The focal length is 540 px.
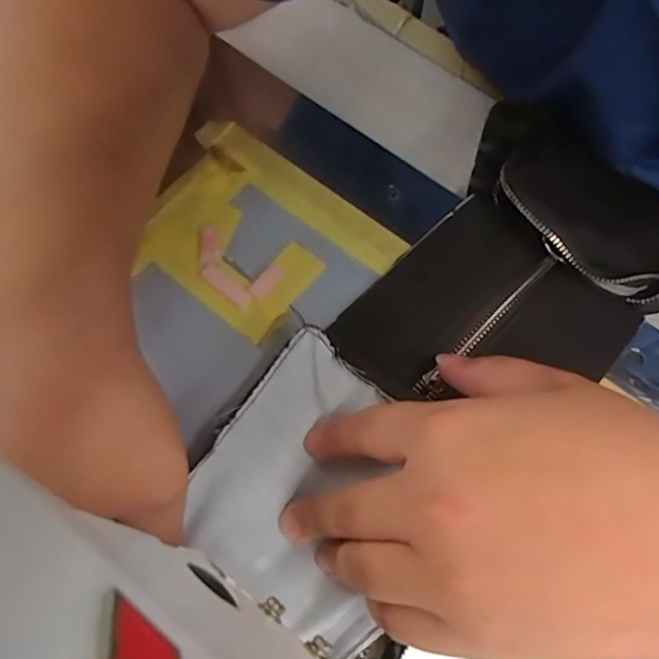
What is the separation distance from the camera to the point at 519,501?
16.3cm

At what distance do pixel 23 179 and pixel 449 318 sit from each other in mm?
197

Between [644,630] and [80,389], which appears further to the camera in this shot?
[80,389]

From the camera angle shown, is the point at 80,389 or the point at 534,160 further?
the point at 534,160

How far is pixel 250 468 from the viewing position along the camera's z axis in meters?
0.250

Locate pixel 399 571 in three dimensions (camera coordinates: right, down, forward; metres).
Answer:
(0.024, 0.082, 0.180)

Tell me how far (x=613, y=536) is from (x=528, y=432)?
0.037m

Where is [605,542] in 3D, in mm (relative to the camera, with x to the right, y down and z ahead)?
(80, 62, 153)

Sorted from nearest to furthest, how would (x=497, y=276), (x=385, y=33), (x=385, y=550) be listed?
(x=385, y=550)
(x=497, y=276)
(x=385, y=33)

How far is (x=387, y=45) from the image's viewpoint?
0.381 meters

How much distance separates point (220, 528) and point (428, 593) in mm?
104

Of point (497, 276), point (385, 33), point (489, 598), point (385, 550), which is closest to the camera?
point (489, 598)

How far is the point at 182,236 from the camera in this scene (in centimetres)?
30.7

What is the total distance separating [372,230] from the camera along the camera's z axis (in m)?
0.309

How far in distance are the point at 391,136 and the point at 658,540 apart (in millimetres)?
293

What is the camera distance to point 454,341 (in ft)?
0.894

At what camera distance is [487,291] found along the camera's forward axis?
281 millimetres

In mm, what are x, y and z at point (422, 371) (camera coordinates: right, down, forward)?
(46, 21, 268)

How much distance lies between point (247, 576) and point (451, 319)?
0.511ft

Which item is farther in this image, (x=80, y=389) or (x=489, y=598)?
(x=80, y=389)

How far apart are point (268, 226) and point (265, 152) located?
4.7 centimetres

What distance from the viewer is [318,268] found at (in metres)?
0.300

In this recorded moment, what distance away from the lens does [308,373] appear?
0.262m
